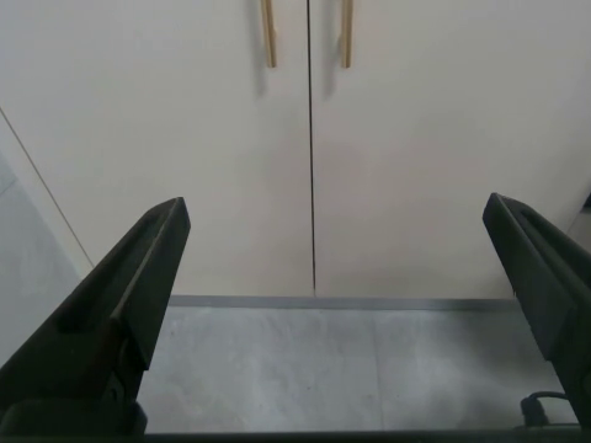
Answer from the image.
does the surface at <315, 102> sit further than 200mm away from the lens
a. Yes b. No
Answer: a.
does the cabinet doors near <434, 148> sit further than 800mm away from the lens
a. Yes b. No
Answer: b.
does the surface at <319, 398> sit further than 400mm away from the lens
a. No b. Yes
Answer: b.
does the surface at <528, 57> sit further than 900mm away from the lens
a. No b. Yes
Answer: a.
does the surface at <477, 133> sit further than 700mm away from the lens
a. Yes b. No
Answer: b.
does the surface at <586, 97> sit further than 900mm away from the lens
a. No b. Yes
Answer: a.
